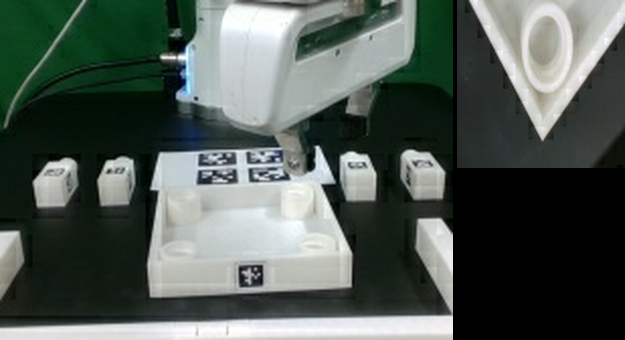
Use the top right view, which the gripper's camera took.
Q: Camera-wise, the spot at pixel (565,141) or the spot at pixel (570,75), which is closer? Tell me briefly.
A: the spot at pixel (570,75)
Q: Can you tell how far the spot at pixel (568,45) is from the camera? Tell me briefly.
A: The camera is 15.8 cm from the spot at pixel (568,45).
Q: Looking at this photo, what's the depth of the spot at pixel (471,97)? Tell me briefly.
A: Roughly 18.6 cm.
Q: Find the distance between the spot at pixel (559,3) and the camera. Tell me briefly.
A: Maybe 18.3 cm.
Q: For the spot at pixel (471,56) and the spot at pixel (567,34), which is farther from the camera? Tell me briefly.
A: I'd go with the spot at pixel (471,56).
